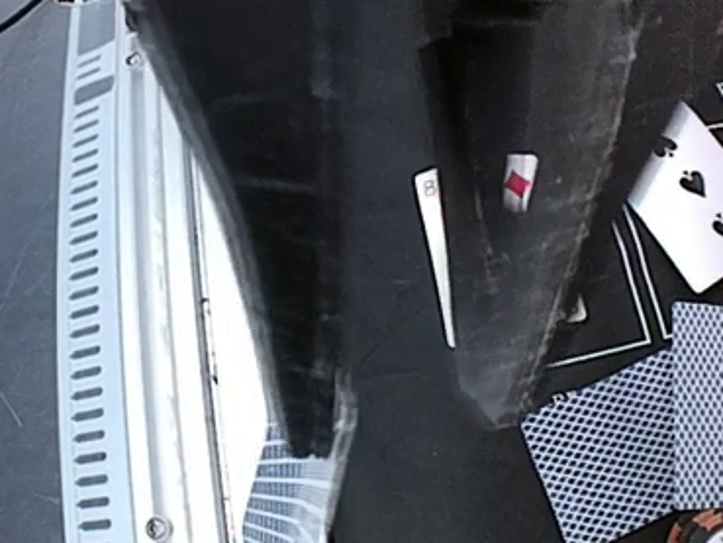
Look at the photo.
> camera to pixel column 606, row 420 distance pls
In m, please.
Approx. 0.257 m
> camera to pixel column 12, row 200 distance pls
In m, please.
Approx. 0.363 m
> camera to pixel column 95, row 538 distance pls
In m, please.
Approx. 0.278 m
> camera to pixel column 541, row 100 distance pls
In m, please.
Approx. 0.068 m
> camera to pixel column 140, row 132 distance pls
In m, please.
Approx. 0.361 m
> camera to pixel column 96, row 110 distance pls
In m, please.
Approx. 0.375 m
